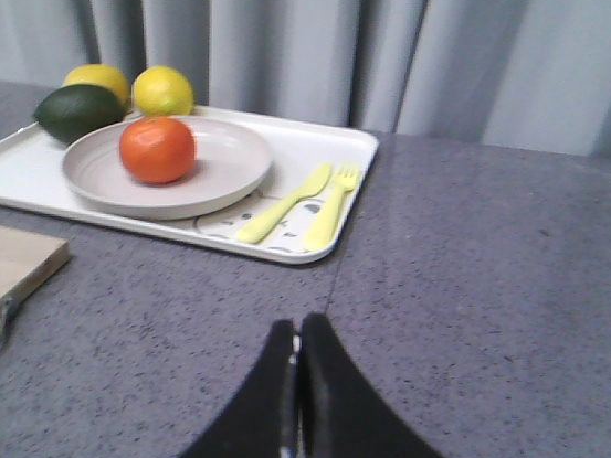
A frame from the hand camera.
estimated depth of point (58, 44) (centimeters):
72
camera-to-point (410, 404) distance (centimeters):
33
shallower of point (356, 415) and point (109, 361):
point (356, 415)
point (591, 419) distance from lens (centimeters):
32
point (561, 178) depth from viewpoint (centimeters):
59
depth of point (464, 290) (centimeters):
42
